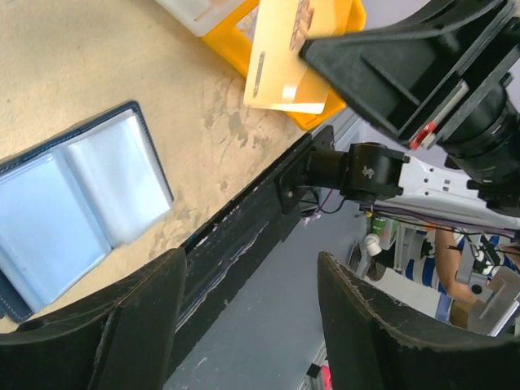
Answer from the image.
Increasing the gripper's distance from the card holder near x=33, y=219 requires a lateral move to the right.
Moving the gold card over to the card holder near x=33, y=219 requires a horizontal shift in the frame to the left.
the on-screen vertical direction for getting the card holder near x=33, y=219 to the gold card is up
